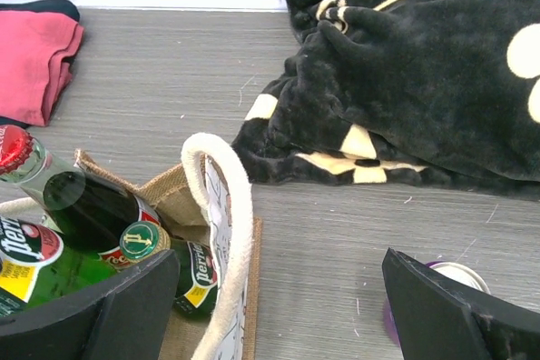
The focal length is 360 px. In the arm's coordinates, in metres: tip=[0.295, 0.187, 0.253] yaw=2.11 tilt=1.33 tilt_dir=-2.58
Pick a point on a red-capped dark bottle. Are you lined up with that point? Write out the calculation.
Red-capped dark bottle: at (91, 207)
Spot straight below the gripper: (307, 335)
Error right in the image ≈ -0.130 m
Error up in the image ≈ 0.057 m
Image right, in the arm's axes = (cos(yaw), sin(yaw)) = (cos(2.11), sin(2.11)) = (-0.513, 0.858)
Image up, in the arm's axes = (-sin(yaw), cos(yaw)) = (-0.858, -0.513)
Move = error right × image right + error up × image up = -0.130 × (-0.513, 0.858) + 0.057 × (-0.858, -0.513) = (0.018, -0.141) m
Target = tip + move = (0.295, 0.187) + (0.018, -0.141) = (0.313, 0.046) m
Length of the move = √(0.018² + (-0.141)²) = 0.142 m
Lined up (within 0.02 m)? 0.142 ≥ 0.02, so no
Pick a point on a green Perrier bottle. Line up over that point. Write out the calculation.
Green Perrier bottle: at (142, 238)
Spot straight below the gripper: (307, 335)
Error right in the image ≈ -0.088 m
Error up in the image ≈ 0.032 m
Image right, in the arm's axes = (cos(yaw), sin(yaw)) = (cos(2.11), sin(2.11)) = (-0.513, 0.858)
Image up, in the arm's axes = (-sin(yaw), cos(yaw)) = (-0.858, -0.513)
Move = error right × image right + error up × image up = -0.088 × (-0.513, 0.858) + 0.032 × (-0.858, -0.513) = (0.018, -0.092) m
Target = tip + move = (0.295, 0.187) + (0.018, -0.092) = (0.313, 0.095) m
Length of the move = √(0.018² + (-0.092)²) = 0.094 m
Already lined up (within 0.02 m)? 0.094 ≥ 0.02, so no
